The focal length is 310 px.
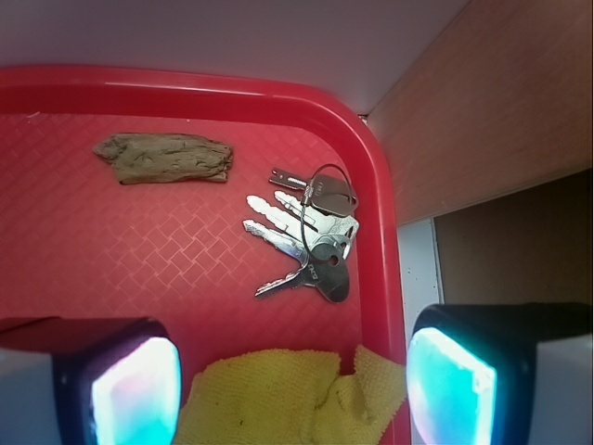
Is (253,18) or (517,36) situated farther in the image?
(253,18)

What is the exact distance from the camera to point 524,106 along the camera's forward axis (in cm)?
9.8

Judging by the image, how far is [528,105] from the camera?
9.6 centimetres

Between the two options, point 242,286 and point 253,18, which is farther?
point 242,286

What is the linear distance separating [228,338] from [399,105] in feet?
0.51

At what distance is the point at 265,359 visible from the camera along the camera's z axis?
141 millimetres

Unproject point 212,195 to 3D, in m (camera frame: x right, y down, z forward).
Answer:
(-0.037, -0.017, 0.162)

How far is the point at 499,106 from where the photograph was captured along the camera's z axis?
0.353 feet

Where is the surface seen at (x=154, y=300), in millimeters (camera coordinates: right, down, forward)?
(-62, 36, 146)

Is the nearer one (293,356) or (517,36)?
(517,36)

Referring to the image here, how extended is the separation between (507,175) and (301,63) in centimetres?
10.9

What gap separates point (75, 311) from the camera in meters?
0.14

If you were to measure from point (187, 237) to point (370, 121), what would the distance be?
0.14 m

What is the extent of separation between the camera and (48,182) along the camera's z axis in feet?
0.47

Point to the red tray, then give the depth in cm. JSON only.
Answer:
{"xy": [371, 167], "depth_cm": 17.3}

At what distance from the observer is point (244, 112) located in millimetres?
170

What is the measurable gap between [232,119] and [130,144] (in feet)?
0.19

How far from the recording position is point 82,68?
0.467 feet
